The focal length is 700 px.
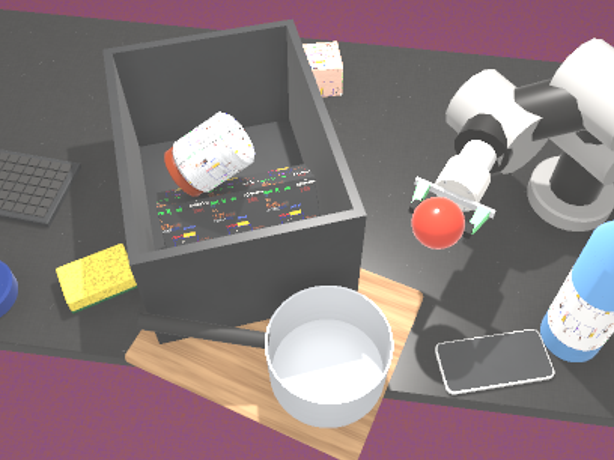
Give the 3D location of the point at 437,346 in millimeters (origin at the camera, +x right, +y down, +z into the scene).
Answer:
(189, 169, 1028)

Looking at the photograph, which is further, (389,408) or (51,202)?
(389,408)

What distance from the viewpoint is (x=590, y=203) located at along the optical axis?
1.139 metres

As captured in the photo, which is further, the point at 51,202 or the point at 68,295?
the point at 51,202

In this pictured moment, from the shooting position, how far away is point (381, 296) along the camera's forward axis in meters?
1.083

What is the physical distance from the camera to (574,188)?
3.634 feet

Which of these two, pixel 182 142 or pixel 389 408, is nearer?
pixel 182 142

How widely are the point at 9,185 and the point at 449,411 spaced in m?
1.203

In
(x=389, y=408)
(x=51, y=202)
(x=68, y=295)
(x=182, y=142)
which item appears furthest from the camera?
(x=389, y=408)

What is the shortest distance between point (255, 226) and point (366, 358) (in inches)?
9.79

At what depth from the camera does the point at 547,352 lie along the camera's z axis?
1024mm

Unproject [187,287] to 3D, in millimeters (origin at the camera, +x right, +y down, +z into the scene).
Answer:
(-157, 76, 932)

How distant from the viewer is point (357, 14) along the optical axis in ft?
8.922

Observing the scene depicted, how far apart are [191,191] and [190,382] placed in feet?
0.888

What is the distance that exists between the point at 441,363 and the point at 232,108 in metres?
0.560

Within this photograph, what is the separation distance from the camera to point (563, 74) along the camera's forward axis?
941 millimetres

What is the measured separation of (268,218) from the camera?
1008 mm

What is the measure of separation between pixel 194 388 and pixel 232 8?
205.7 cm

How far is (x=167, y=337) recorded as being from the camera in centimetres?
102.8

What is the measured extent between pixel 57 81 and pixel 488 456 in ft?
4.329

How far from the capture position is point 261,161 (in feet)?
4.037

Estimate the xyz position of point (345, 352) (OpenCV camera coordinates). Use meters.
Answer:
(0.056, 0.177, 1.027)

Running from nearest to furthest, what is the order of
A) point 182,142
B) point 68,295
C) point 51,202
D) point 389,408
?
point 182,142
point 68,295
point 51,202
point 389,408
